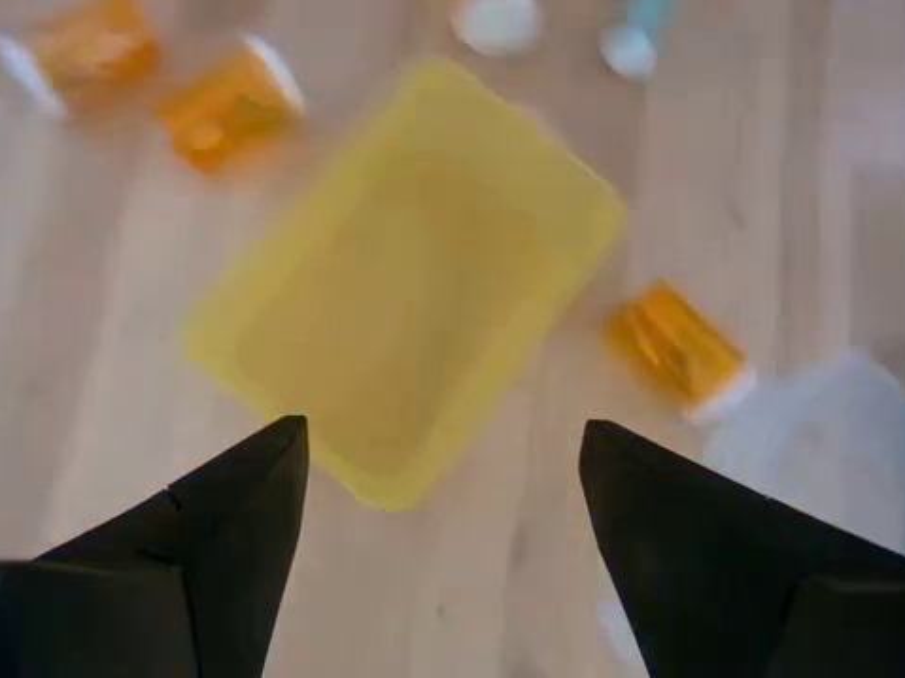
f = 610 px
[INFO] the yellow bin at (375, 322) from gripper fingertips: 227 millimeters
